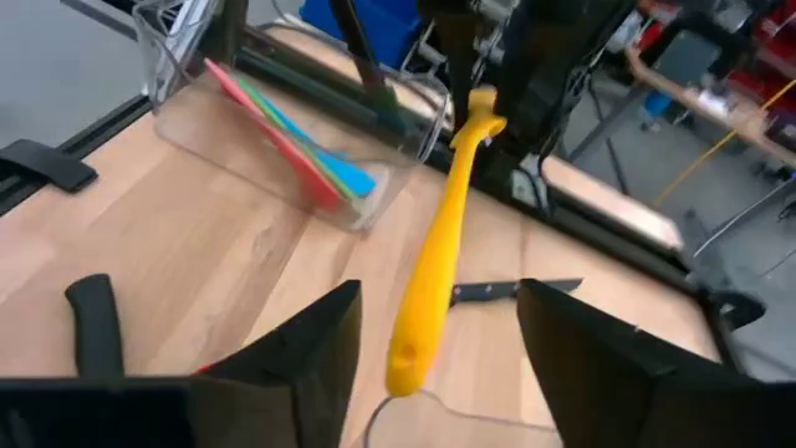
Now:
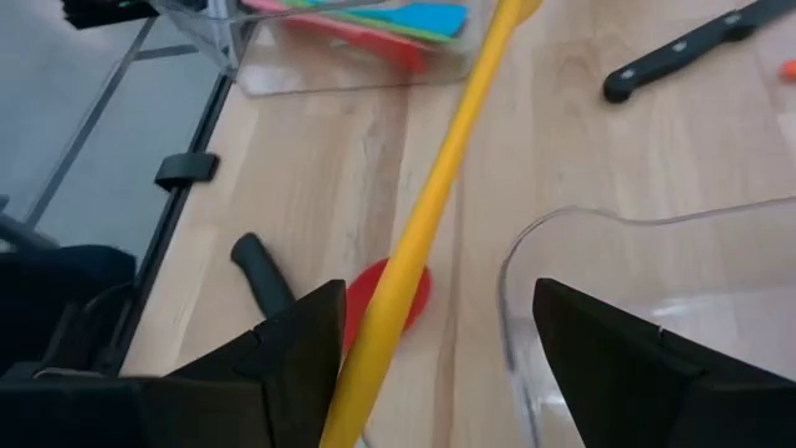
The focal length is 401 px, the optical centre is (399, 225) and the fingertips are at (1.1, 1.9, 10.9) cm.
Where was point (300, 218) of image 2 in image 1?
[163, 280]
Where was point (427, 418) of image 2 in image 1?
out of view
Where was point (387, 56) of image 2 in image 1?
[306, 182]
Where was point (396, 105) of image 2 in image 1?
[294, 223]
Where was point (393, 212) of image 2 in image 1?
[257, 315]
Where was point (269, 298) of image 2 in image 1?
[94, 349]
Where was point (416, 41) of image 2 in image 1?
[334, 187]
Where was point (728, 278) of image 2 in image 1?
out of view
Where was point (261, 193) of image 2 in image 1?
[131, 236]
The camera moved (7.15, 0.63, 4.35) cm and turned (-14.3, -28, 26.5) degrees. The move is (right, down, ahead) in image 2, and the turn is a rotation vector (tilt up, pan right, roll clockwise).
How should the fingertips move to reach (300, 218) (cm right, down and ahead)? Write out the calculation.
In image 1: (163, 280)
Lens distortion: small
Without the rotation = (163, 280) rotated by (14.3, 28, -26.5) degrees = (398, 224)
Parallax in x = 398 - 300 = 98 px
Pixels from centre = 398 - 399 = -1 px
Depth = (focal length * move right - pixels from centre * move ahead) / parallax = (401 * 7.15 - (-1) * 4.35) / 98 = (2867.15 - (-4.35)) / 98 = 2871.5 / 98 = 29.3 cm
Right of the camera = (x - centre x) * depth / focal length = (300 - 399) * 29.3 / 401 = -7.2 cm
Down from the camera = (y - centre y) * depth / focal length = (218 - 225) * 29.3 / 401 = -0.5 cm
From the fingertips = (right, down, depth) - fingertips = (-7.2, -0.5, 29.3) - (1.1, 1.9, 10.9) = (-8.3, -2.4, 18.4) cm
Between the fingers? no
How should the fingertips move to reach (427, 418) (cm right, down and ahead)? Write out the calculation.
In image 1: out of view, so can't triangulate
Estimated depth: about 21.6 cm
Right of the camera = (x - centre x) * depth / focal length = (427 - 399) * 21.6 / 401 = 1.5 cm
Down from the camera = (y - centre y) * depth / focal length = (418 - 225) * 21.6 / 401 = 10.4 cm
From the fingertips = (right, down, depth) - fingertips = (1.5, 10.4, 21.6) - (1.1, 1.9, 10.9) = (0.4, 8.5, 10.7) cm
Between the fingers? no
